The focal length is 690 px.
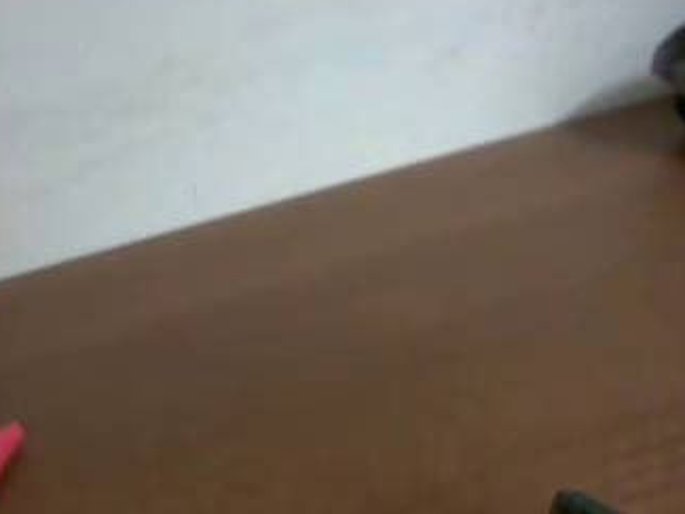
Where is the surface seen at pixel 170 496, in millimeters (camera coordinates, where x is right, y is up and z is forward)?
(-87, -121, 333)

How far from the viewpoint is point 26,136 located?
1.759 feet

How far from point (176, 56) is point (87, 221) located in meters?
0.16

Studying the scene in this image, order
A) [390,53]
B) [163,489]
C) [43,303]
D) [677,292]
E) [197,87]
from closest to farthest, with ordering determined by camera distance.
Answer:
[163,489] < [677,292] < [43,303] < [197,87] < [390,53]

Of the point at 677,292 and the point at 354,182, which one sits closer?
the point at 677,292

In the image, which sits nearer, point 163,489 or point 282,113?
point 163,489

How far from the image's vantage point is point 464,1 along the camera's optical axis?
0.66m

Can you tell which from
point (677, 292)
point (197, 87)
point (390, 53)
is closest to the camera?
point (677, 292)

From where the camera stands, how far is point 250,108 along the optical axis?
2.001 feet

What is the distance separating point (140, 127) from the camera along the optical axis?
0.57 metres

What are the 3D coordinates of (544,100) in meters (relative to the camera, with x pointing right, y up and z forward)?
(0.196, 0.155, 0.738)

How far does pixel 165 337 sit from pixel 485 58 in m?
0.42

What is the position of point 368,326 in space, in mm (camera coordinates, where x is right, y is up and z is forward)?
(15, -45, 456)

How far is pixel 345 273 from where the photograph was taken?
0.52 metres

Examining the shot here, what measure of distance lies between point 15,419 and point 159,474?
117 mm

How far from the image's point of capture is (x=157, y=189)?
0.60 metres

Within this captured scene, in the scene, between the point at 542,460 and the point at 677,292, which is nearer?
the point at 542,460

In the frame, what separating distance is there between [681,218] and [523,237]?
110mm

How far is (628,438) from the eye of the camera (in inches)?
13.88

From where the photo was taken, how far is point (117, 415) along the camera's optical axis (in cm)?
39.2

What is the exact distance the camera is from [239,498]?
1.081 feet

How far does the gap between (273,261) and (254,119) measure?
144mm

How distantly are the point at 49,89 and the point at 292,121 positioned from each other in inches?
8.47
